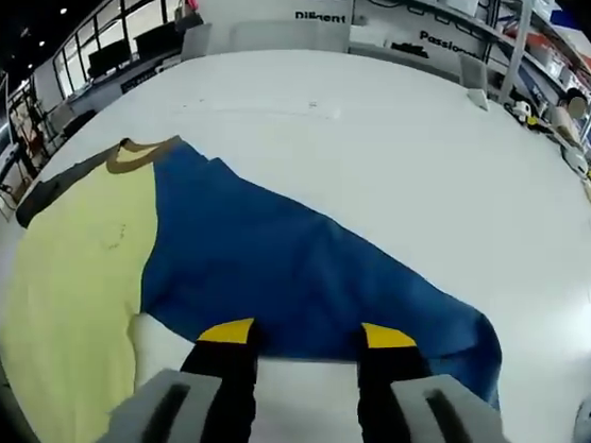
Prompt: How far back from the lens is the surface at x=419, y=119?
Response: About 293 mm

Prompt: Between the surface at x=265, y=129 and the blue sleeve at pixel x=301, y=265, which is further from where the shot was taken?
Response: The surface at x=265, y=129

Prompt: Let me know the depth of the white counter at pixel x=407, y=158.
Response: About 221 mm

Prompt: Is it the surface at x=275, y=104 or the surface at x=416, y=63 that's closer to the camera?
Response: The surface at x=275, y=104

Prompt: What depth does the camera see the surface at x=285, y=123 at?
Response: About 263 mm

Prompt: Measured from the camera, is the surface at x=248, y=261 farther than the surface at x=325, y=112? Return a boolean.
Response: False

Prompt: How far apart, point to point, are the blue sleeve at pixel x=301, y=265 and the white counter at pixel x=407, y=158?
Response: About 174 mm

